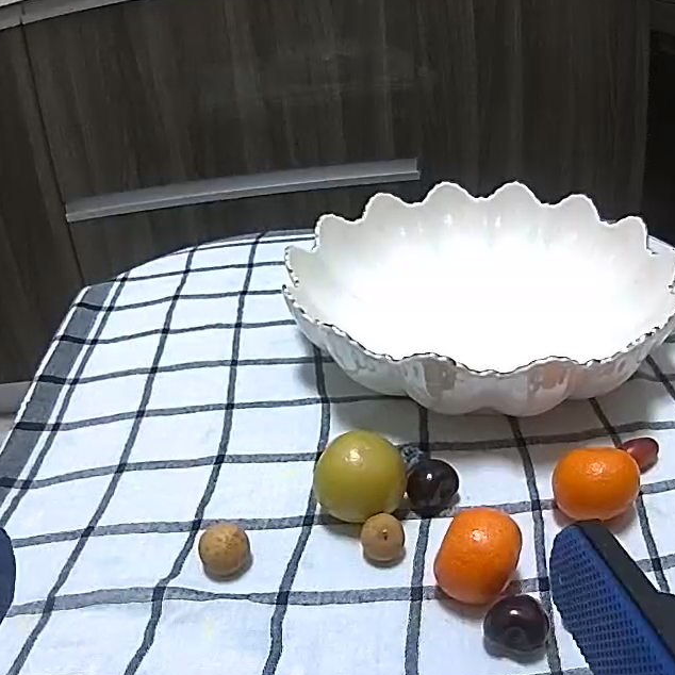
Q1. narrower than 3 cm, the green round fruit?
A1. no

Q2. Any idea how far the green round fruit seen at (357, 476) is from the white scalloped bowl seen at (511, 302)? In cm, please.
A2. approximately 24.8 cm

